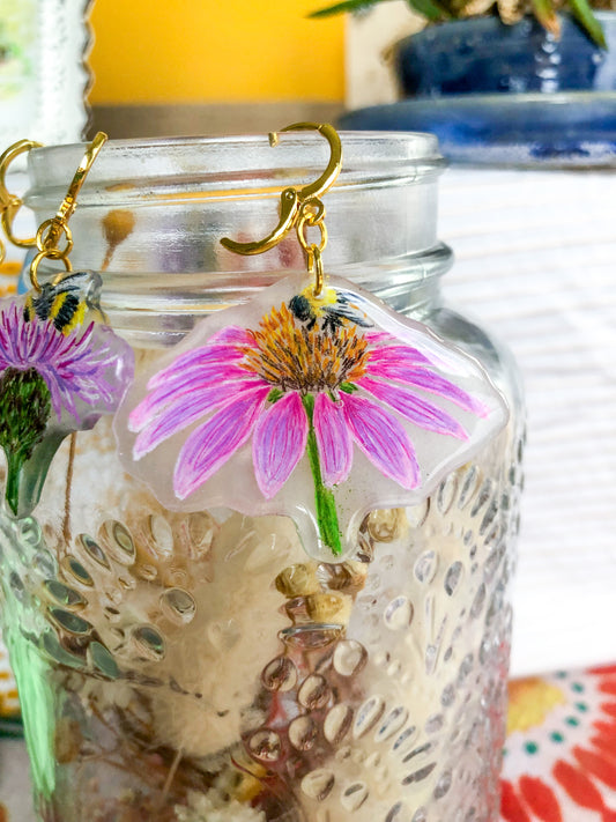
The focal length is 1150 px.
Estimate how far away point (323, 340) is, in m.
0.12
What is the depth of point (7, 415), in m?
0.13
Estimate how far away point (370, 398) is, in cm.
12.5
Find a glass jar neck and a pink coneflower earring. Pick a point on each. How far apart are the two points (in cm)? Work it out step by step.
Glass jar neck: pixel (240, 201), depth ≈ 13.6 cm
Pink coneflower earring: pixel (306, 397), depth ≈ 12.4 cm
Difference across the image ≈ 2.5 cm
Depth difference = 13.6 - 12.4 = 1.2 cm
Distance = sqrt(difference across the image^2 + depth difference^2) = sqrt(2.5^2 + 1.2^2) = 2.8 cm
